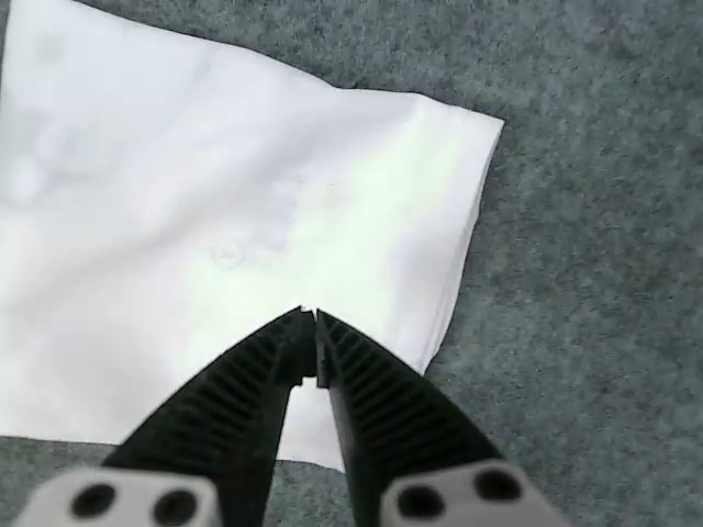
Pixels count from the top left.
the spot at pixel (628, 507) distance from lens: 24.8 centimeters
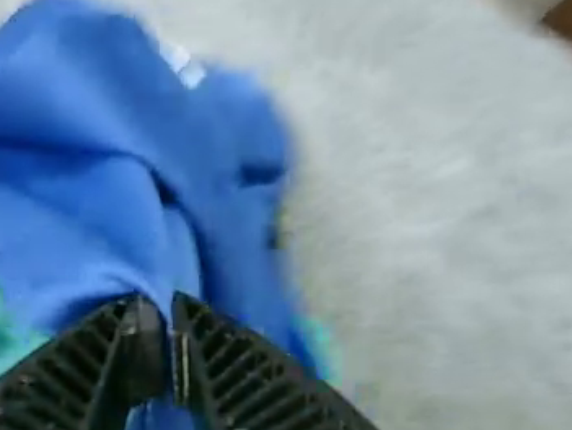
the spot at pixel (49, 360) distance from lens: 10.9 centimeters
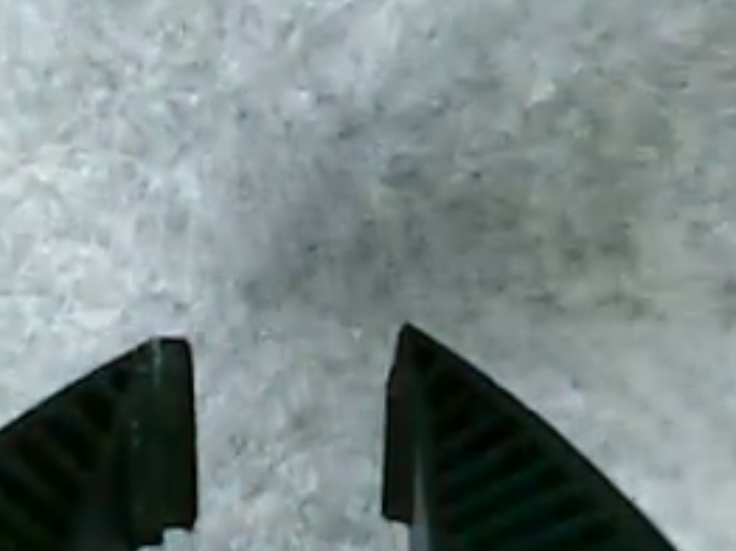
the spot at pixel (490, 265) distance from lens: 14.1 centimeters
